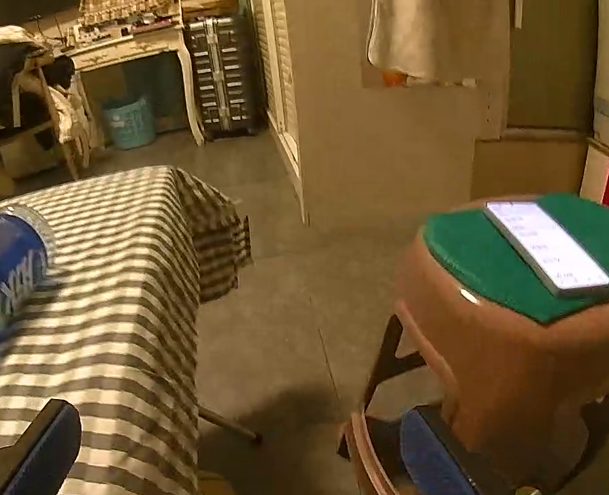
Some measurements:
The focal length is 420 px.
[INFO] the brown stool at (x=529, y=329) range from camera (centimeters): 30.1
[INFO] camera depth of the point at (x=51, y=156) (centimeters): 211.0
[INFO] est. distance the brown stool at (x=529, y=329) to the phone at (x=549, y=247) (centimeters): 11.0
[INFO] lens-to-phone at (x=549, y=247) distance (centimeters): 36.5
